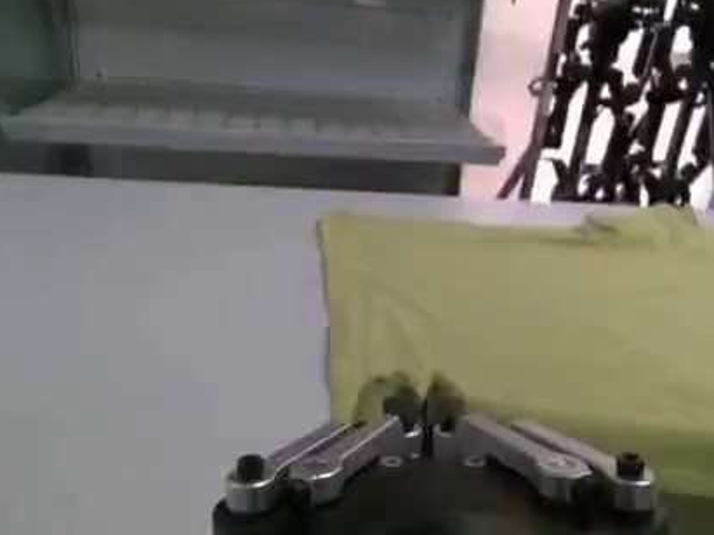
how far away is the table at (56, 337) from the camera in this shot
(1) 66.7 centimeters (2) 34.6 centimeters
(2) 34.6 centimeters
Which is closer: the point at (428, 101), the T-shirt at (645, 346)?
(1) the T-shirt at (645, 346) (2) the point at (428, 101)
(1) the T-shirt at (645, 346)
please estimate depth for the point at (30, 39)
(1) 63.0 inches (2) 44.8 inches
(2) 44.8 inches
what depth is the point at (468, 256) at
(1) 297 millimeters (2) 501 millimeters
(2) 501 millimeters
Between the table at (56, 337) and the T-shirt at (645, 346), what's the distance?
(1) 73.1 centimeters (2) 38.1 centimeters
(2) 38.1 centimeters
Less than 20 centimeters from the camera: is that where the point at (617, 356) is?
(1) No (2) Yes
(1) No
